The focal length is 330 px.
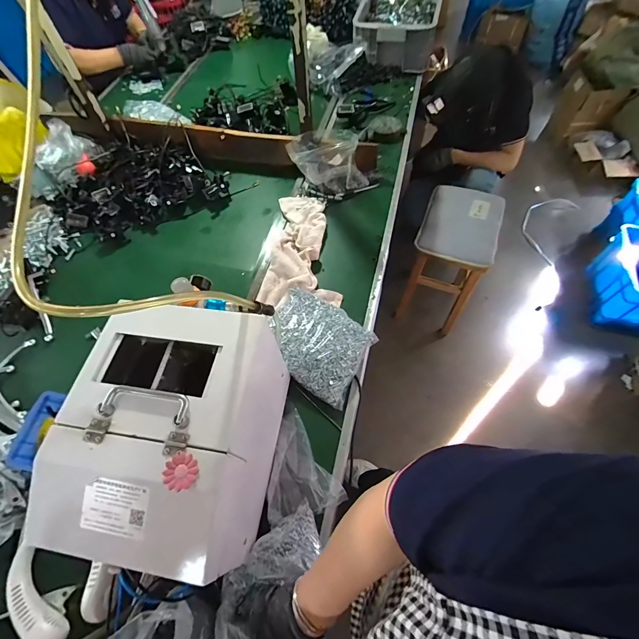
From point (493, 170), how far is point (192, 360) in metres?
1.42

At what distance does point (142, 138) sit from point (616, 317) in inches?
74.04

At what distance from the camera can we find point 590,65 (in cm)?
190.7

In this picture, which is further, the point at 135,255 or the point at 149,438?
the point at 135,255

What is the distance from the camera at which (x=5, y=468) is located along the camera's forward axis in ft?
2.00

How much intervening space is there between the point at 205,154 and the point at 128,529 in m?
0.99

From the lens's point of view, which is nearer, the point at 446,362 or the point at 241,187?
the point at 241,187

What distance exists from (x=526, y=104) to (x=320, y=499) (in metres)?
1.51

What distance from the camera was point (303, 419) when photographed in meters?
0.66

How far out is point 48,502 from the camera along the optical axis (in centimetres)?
38.7

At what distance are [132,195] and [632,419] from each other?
6.368 feet

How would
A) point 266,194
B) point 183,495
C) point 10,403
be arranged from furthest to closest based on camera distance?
1. point 266,194
2. point 10,403
3. point 183,495

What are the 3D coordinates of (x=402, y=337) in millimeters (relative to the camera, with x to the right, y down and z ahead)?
(365, 80, 1462)

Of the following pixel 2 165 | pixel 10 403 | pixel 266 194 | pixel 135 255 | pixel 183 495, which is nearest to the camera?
pixel 183 495

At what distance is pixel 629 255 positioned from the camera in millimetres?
1347

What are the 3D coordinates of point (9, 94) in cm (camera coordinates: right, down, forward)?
(-139.4, -101.3, 149.5)

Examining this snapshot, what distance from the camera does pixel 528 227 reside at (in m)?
1.86

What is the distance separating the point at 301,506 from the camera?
1.884ft

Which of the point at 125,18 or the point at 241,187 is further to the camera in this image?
the point at 125,18

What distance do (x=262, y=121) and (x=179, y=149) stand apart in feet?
1.05

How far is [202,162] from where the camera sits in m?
1.03

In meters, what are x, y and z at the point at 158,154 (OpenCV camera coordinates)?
(-0.471, -0.484, 0.974)

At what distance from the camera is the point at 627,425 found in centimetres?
133.0
